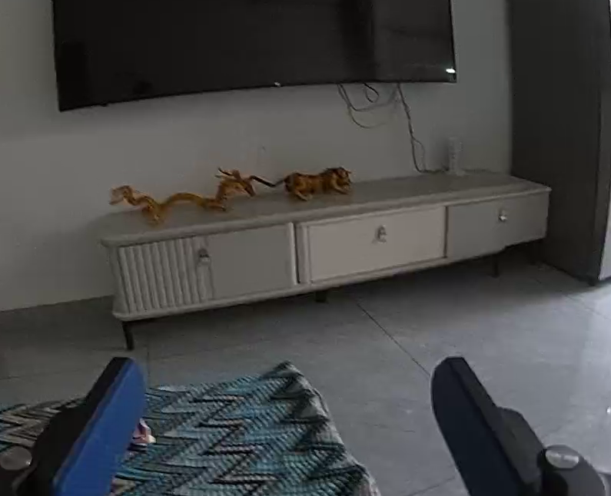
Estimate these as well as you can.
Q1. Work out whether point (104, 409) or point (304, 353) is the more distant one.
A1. point (304, 353)

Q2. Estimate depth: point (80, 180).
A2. approximately 1.53 meters

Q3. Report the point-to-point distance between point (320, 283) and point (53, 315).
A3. approximately 1.05 meters

